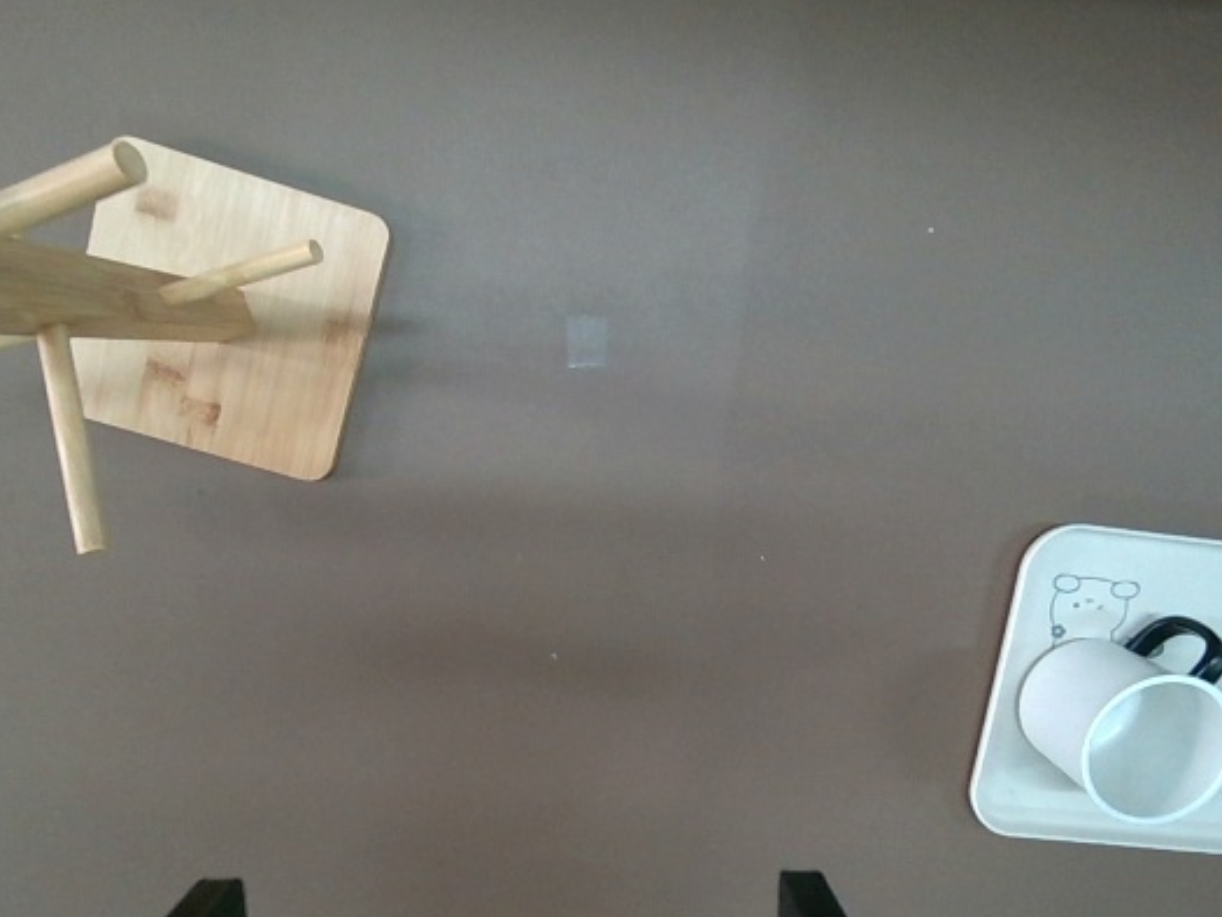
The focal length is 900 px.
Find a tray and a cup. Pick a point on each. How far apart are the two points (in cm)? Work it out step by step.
Tray: pixel (1092, 580), depth ≈ 58.7 cm
Cup: pixel (1144, 736), depth ≈ 59.6 cm
Difference across the image ≈ 11.1 cm
Depth difference = 59.6 - 58.7 = 0.9 cm
Distance = √(difference across the image² + depth difference²) = √(11.1² + 0.9²) = 11.1 cm
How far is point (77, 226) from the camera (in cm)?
51.6
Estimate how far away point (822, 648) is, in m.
0.589
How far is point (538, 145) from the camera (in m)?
0.517
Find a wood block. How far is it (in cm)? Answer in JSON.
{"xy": [259, 399], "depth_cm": 53.4}
